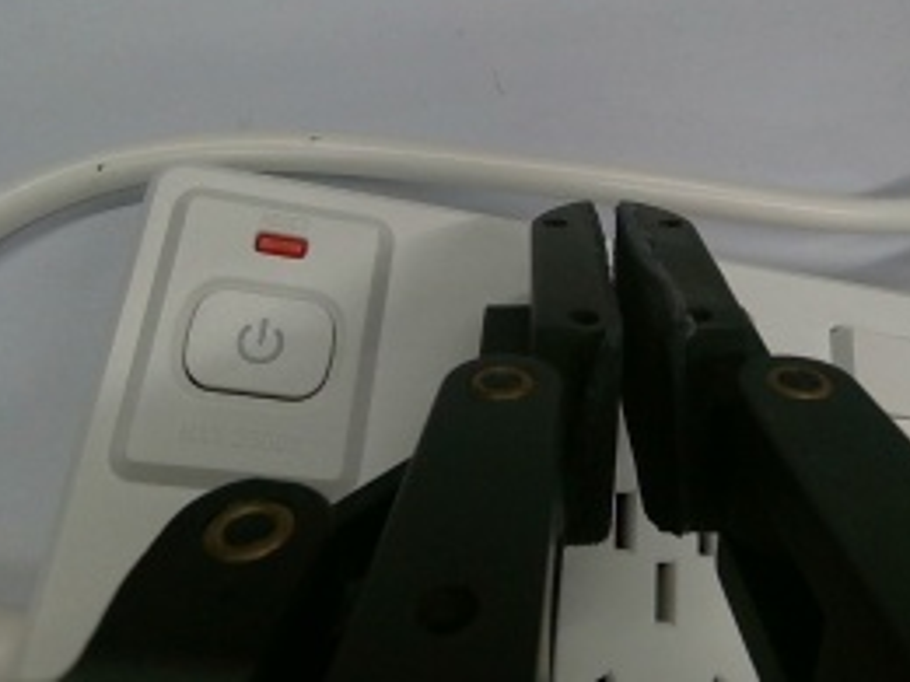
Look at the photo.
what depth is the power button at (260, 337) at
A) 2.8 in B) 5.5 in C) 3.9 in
C)
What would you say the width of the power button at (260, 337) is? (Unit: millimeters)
18 mm
